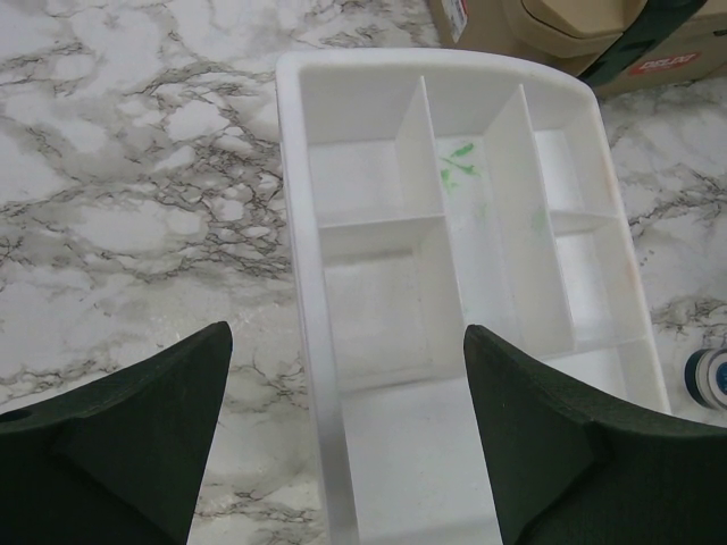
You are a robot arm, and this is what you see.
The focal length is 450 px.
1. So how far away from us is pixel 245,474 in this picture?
About 38.6 centimeters
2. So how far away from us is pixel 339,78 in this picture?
About 18.1 centimeters
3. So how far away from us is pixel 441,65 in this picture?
About 18.7 centimeters
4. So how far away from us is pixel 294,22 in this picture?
About 46.7 centimeters
